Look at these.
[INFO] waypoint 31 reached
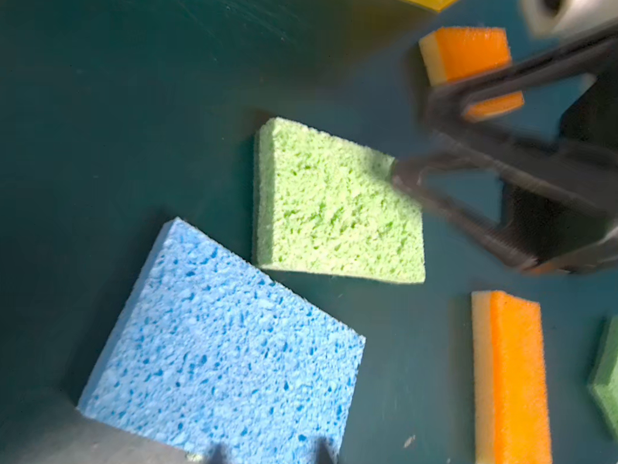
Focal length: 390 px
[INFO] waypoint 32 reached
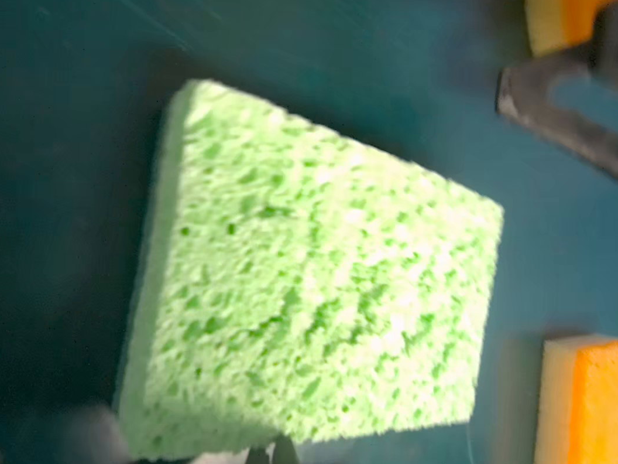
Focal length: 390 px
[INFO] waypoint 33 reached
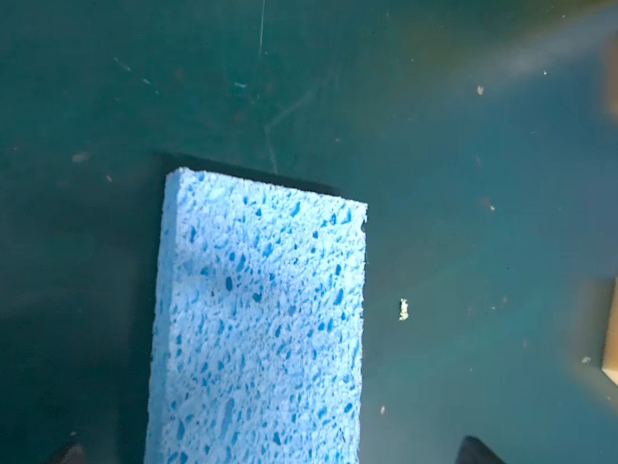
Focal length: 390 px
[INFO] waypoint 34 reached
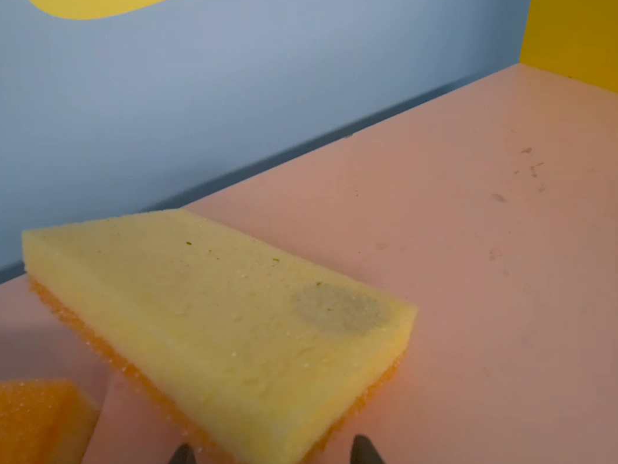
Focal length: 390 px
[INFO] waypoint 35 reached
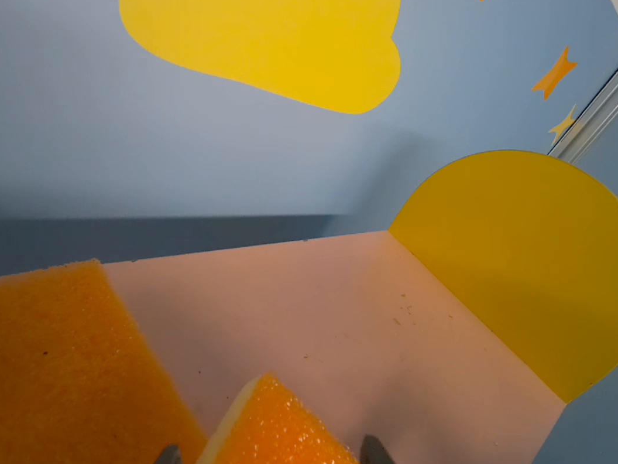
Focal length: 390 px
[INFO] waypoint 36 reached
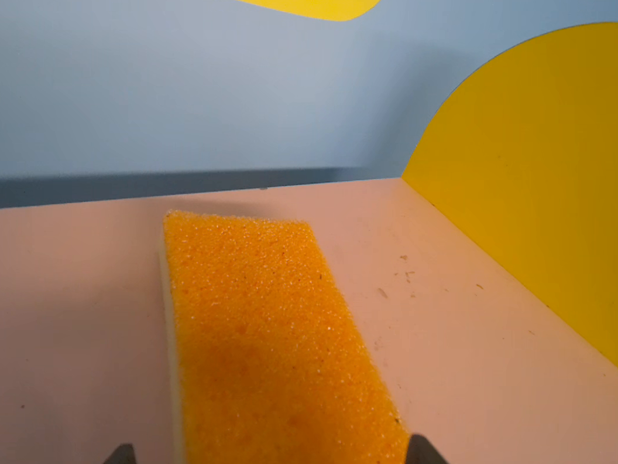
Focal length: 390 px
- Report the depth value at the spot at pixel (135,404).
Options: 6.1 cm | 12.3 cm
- 12.3 cm
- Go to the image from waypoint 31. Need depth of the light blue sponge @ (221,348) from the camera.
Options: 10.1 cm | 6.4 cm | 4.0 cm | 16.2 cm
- 16.2 cm
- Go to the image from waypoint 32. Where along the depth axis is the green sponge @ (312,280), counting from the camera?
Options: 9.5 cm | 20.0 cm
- 9.5 cm
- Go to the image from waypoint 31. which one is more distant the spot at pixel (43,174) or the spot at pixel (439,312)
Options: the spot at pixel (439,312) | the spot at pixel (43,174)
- the spot at pixel (439,312)
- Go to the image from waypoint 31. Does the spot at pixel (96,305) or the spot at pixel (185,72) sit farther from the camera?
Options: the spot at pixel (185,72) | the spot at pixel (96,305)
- the spot at pixel (185,72)
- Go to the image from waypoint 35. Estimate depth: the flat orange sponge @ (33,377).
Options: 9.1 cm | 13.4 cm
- 13.4 cm
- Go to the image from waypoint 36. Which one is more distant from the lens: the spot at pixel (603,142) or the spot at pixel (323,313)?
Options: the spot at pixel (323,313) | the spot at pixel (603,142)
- the spot at pixel (603,142)
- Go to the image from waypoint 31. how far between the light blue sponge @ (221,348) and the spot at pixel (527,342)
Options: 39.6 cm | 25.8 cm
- 25.8 cm
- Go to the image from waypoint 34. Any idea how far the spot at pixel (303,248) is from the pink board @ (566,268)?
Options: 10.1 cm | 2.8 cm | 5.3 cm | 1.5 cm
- 10.1 cm
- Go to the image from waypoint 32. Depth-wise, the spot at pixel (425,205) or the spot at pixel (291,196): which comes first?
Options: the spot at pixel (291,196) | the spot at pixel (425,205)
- the spot at pixel (291,196)
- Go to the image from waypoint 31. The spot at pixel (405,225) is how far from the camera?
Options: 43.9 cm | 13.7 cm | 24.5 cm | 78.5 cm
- 24.5 cm
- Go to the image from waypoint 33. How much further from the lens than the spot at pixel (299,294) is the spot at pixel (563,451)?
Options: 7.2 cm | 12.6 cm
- 12.6 cm
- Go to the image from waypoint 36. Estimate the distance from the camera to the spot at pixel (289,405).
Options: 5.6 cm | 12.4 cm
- 12.4 cm
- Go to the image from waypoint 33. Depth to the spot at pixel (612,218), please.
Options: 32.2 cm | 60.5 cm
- 32.2 cm
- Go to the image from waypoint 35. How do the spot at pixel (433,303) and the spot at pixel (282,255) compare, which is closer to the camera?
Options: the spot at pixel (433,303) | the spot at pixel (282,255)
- the spot at pixel (282,255)
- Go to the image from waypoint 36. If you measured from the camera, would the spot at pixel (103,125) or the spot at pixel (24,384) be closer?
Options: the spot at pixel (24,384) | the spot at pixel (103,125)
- the spot at pixel (24,384)
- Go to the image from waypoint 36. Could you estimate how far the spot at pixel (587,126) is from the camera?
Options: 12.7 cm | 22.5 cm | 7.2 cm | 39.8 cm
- 22.5 cm
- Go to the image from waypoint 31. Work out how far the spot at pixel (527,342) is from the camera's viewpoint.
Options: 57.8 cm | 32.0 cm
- 32.0 cm
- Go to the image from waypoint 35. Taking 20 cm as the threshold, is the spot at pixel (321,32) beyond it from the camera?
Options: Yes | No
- Yes
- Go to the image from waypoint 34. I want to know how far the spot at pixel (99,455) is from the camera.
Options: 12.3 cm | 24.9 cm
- 12.3 cm
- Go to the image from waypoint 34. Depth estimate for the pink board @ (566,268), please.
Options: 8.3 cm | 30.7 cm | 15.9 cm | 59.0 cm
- 15.9 cm
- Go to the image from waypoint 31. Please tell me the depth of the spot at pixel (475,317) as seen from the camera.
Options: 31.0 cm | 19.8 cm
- 31.0 cm
